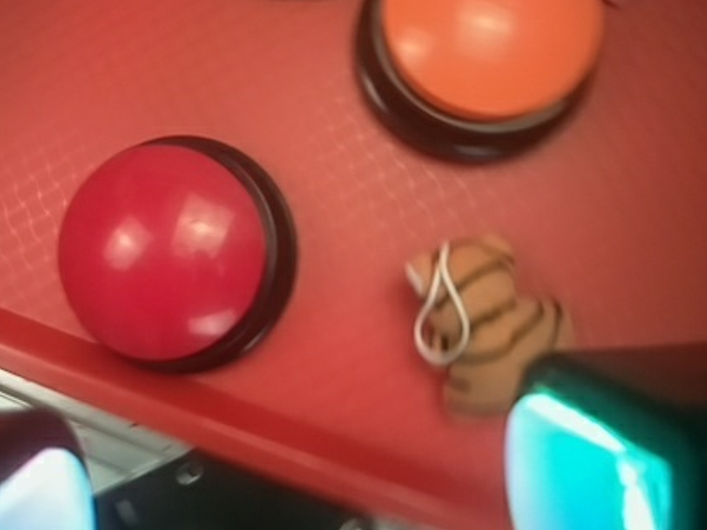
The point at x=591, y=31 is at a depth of 177 millimeters.
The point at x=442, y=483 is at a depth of 197 millimeters.
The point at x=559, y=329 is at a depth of 182 millimeters.
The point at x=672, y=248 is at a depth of 209 millimeters.
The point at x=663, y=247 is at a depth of 209 millimeters.
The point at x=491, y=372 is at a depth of 174 millimeters.
